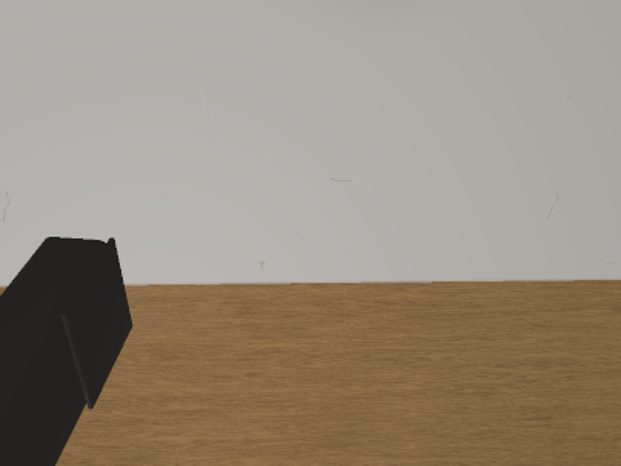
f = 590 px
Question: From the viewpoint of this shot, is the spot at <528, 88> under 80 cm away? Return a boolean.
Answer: true

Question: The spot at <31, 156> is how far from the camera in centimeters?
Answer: Around 36.3 cm.

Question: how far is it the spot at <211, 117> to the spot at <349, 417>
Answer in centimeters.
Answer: Somewhere around 87.5 cm.

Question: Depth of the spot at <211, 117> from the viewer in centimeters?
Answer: Its depth is about 35.8 cm.

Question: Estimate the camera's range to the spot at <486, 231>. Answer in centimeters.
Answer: It's about 37.5 cm away.

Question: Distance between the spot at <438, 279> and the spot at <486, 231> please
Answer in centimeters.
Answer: It's about 4.3 cm.

